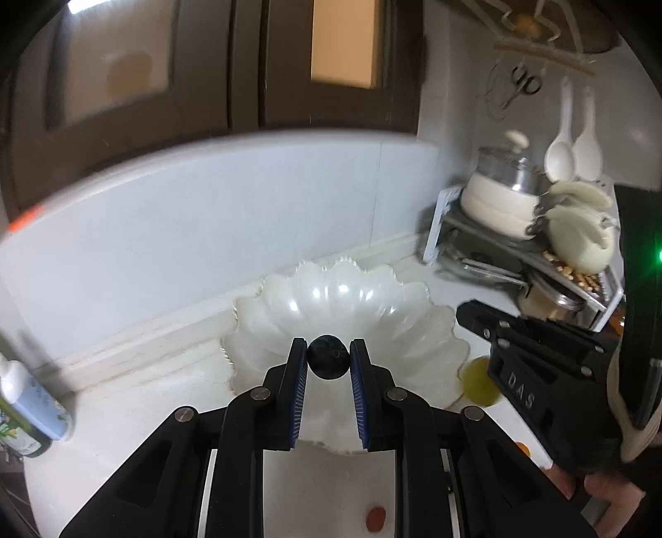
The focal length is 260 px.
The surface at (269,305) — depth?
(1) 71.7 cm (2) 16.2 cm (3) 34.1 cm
3
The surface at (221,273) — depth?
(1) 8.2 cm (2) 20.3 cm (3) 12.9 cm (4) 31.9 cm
4
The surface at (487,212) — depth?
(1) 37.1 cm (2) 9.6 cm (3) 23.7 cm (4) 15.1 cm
1
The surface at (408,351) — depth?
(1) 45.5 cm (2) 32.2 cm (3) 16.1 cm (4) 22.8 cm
2
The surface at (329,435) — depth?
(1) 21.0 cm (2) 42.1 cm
1
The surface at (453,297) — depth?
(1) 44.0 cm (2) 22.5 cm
1
